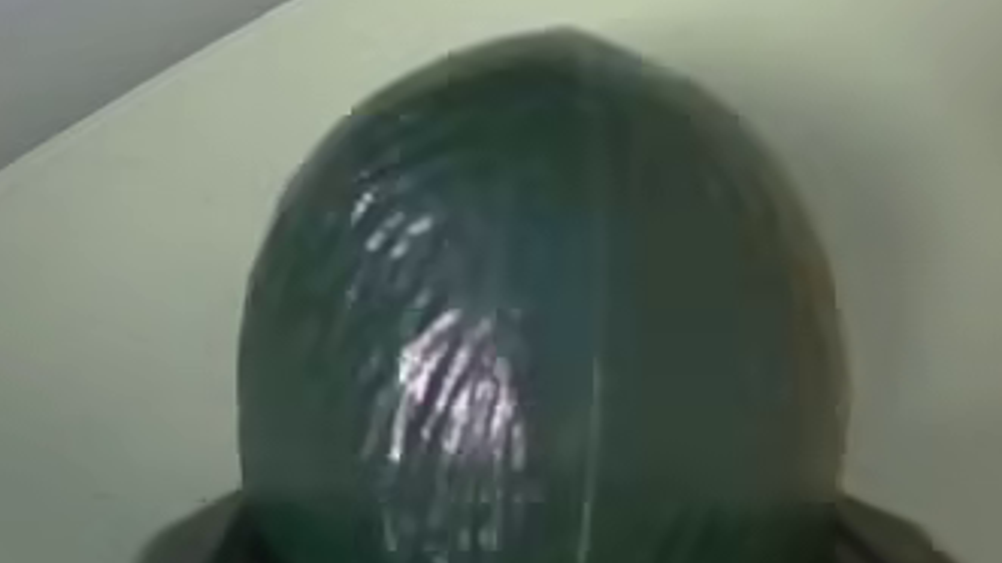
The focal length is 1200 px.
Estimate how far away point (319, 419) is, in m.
0.10
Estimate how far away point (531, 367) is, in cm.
9.4
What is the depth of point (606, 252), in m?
0.10
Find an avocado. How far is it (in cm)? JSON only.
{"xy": [543, 422], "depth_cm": 9.4}
